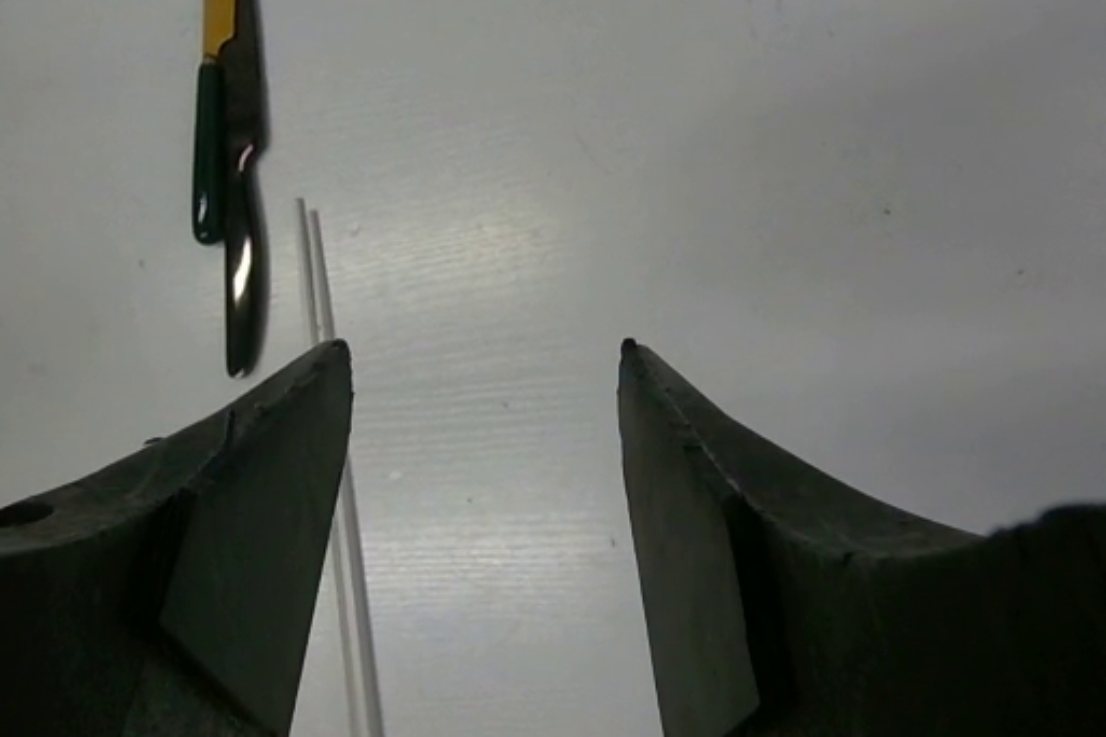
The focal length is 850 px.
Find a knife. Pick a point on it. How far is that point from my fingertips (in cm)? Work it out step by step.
Where the fingertips would meet: at (481, 365), depth ≈ 14.9 cm
Knife: at (227, 145), depth ≈ 37.7 cm
Ahead = object depth - fingertip depth = 37.7 - 14.9 = 22.8 cm
Right of the fingertips ≈ -12.2 cm
Down from the fingertips ≈ -7.0 cm
Distance = sqrt(ahead^2 + right^2 + down^2) = sqrt(22.8^2 + (-12.2)^2 + (-7.0)^2) = 26.8 cm
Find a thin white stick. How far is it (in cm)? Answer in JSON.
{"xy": [318, 248], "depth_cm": 36.8}
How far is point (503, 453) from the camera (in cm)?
34.2
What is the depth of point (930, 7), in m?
0.310
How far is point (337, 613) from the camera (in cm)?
35.6
